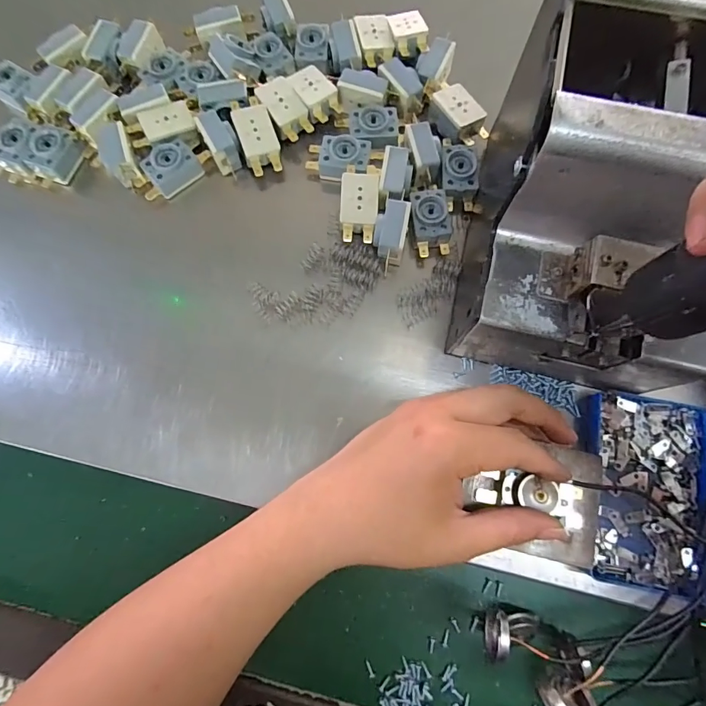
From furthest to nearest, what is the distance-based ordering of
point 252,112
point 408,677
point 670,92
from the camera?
1. point 252,112
2. point 408,677
3. point 670,92

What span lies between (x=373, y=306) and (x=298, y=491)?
135 millimetres

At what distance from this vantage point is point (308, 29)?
340 mm

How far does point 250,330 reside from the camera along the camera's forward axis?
29.8 centimetres

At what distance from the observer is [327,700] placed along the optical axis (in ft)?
0.87

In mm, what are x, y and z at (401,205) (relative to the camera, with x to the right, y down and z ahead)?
(34, -102, 293)

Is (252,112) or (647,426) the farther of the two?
(252,112)

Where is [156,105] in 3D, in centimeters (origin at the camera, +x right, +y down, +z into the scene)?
(-15.1, -19.0, 32.4)

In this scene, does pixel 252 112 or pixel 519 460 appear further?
pixel 252 112

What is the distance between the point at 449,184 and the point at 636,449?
219 millimetres

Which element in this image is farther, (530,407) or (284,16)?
(284,16)

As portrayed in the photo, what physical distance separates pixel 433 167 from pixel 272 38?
0.574ft

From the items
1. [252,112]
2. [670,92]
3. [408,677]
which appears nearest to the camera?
[670,92]

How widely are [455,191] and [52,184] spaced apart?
310mm

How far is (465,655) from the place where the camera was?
10.58 inches

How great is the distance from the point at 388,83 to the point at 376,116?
2.8cm

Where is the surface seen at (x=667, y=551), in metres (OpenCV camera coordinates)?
(0.191, 0.120, 0.256)

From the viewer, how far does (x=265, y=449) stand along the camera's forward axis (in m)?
0.28

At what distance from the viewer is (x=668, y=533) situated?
259 millimetres

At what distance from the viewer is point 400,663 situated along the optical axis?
269mm

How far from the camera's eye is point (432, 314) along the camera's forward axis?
30.2cm

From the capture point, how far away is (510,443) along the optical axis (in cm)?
21.3

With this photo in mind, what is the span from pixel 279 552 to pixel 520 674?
0.608 feet
